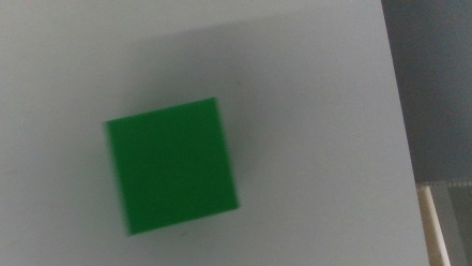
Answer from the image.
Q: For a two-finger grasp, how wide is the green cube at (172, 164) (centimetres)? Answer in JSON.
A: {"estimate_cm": 4.9}
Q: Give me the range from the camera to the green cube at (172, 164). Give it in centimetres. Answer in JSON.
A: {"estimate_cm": 20.4}
